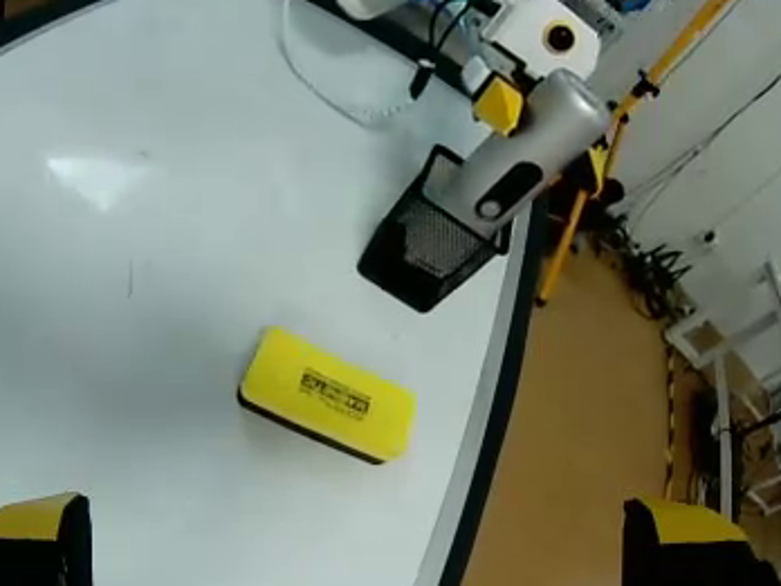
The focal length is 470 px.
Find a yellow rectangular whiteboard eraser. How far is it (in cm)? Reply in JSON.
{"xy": [304, 389], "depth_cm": 28.0}
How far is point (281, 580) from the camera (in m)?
0.237
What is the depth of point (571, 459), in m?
1.444
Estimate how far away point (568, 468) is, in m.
1.421
